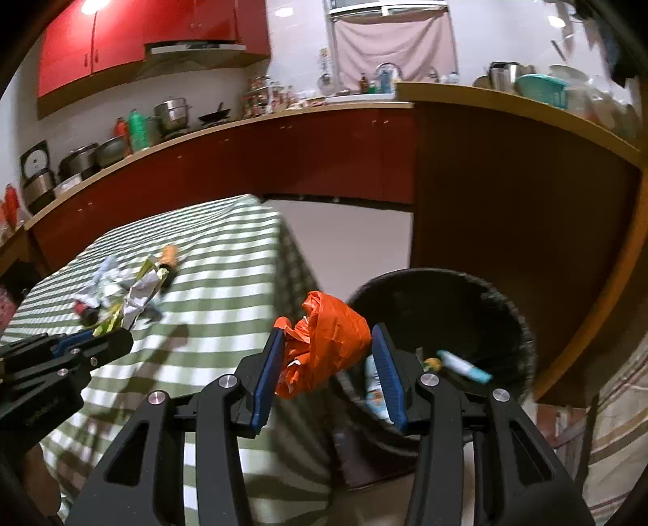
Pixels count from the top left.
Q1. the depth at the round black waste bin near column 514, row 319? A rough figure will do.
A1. 220 mm.

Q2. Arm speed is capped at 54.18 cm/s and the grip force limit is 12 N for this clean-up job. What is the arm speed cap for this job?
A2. 54.18 cm/s

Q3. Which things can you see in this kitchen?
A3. There are red cabinets, cooking pots, a curtained window, a cloth-covered table, a bin and black gripper jaws.

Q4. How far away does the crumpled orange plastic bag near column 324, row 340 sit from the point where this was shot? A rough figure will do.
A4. 111 mm.

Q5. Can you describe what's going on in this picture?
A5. A black gripper is holding a crumpled orange item near an open bin in a kitchen, beside a table with some litter on it.

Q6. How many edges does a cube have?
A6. 12 edges

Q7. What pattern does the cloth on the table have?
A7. Green and white stripes

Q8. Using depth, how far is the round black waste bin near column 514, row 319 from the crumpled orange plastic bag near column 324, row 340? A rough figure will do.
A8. 241 mm.

